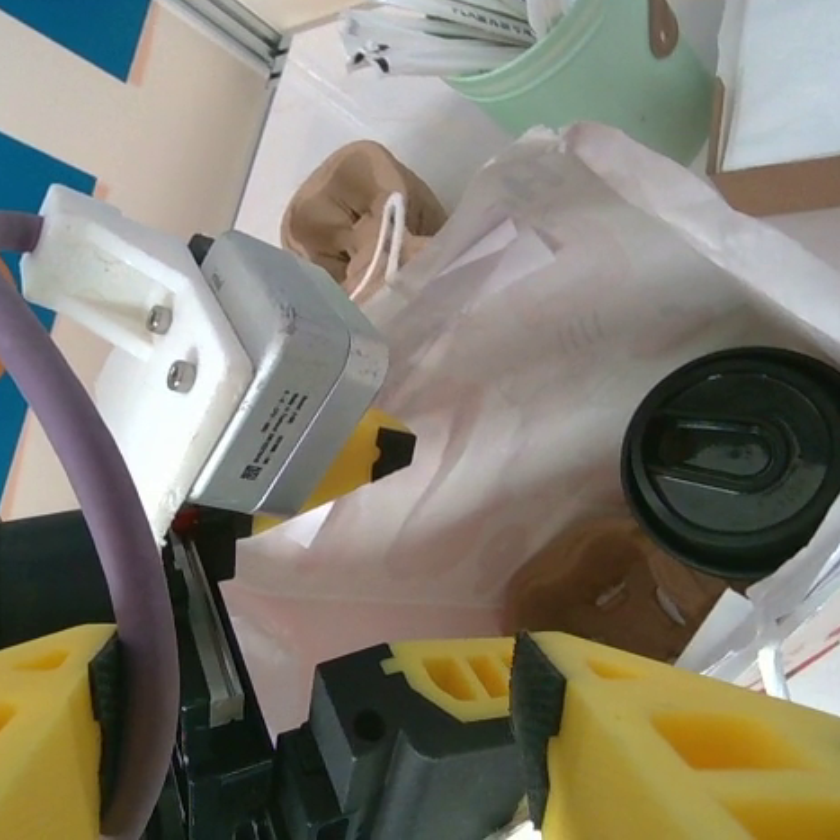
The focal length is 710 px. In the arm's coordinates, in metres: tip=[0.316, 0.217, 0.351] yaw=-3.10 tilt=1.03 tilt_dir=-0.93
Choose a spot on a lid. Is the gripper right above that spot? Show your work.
Lid: pixel (747, 443)
Going straight down, the gripper lands at: (823, 647)
Error right in the image: about 0.010 m (as if seen from straight overhead; perspective puts the point's pixel left of the landing spot)
Error up in the image: about 0.072 m
Image right, in the arm's axes = (cos(yaw), sin(yaw)) = (cos(-3.10), sin(-3.10)) = (-0.999, -0.042)
Image up, in the arm's axes = (-sin(yaw), cos(yaw)) = (0.042, -0.999)
Move = error right * image right + error up * image up = 0.010 * (-0.999, -0.042) + 0.072 * (0.042, -0.999) = (-0.007, -0.072) m
New position = tip + move = (0.316, 0.217) + (-0.007, -0.072) = (0.309, 0.145) m
Length of the move = sqrt((-0.007)^2 + (-0.072)^2) = 0.072 m
Lined up (within 0.02 m)? 0.072 >= 0.02, so no
